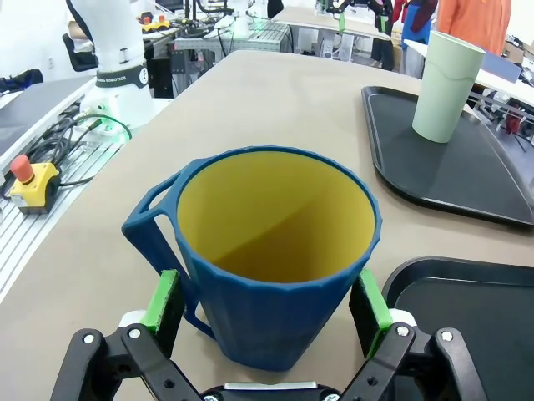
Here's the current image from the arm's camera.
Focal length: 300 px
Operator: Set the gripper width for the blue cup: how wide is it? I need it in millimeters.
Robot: About 81 millimeters.
